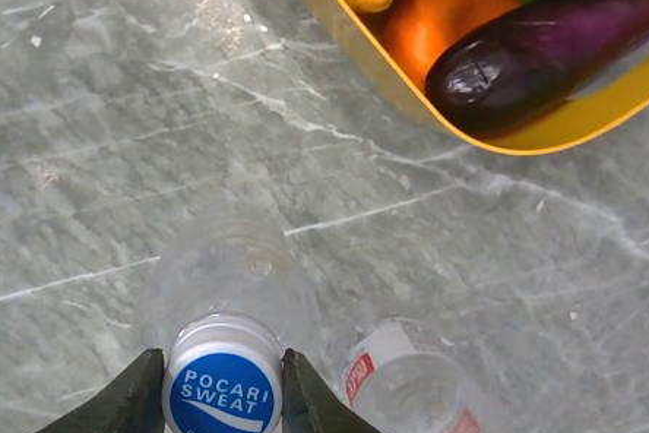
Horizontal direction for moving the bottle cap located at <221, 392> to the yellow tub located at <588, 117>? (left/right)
right
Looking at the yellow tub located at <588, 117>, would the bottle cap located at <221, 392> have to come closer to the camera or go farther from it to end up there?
farther
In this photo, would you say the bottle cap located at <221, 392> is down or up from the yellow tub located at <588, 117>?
down
